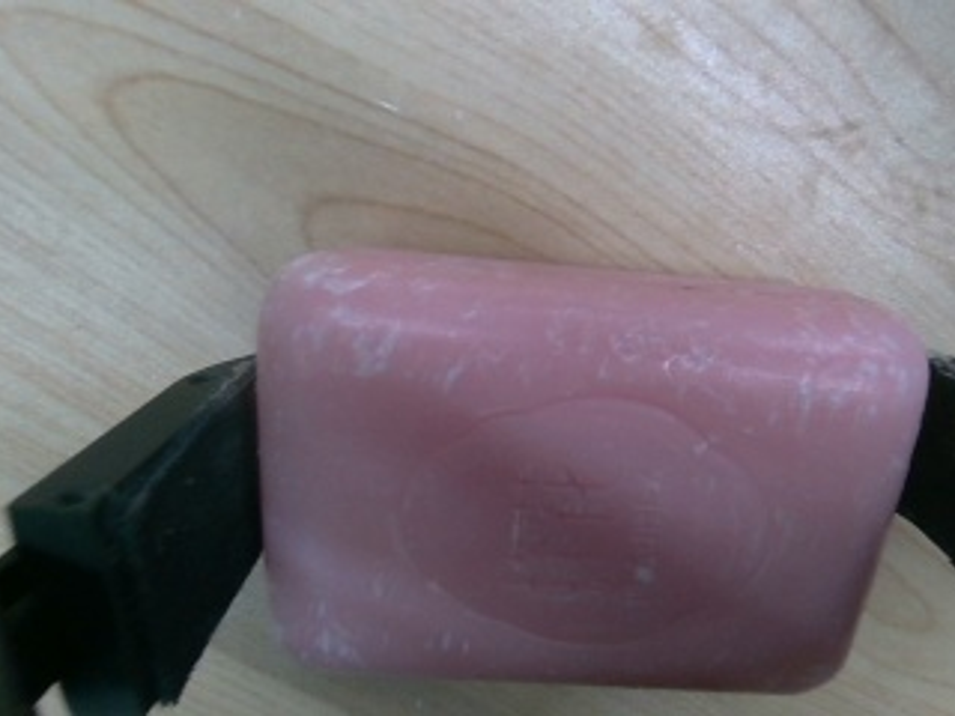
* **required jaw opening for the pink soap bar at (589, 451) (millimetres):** 47
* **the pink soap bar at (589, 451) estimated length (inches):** 2.7
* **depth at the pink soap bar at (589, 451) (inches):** 2.6
